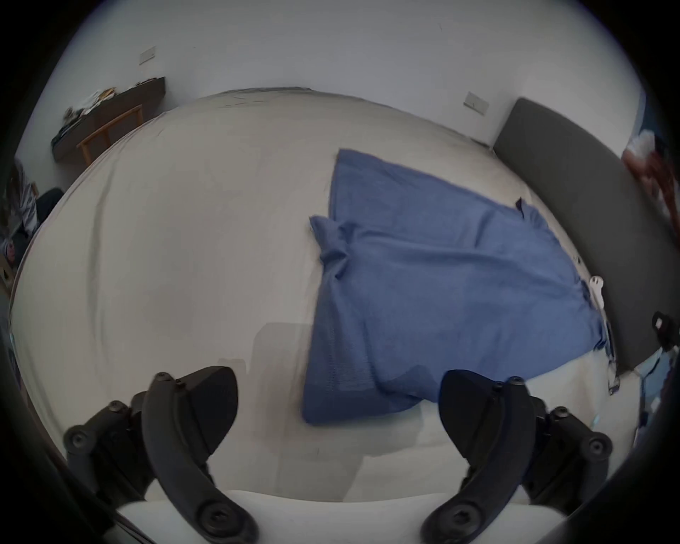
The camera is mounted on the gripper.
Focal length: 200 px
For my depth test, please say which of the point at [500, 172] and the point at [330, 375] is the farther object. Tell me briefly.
Farther: the point at [500, 172]
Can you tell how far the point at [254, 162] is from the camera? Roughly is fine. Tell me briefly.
The point at [254, 162] sits about 259 millimetres away.
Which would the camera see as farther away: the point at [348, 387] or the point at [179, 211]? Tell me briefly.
The point at [179, 211], it's more distant.
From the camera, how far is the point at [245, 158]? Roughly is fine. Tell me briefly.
Roughly 264 millimetres.
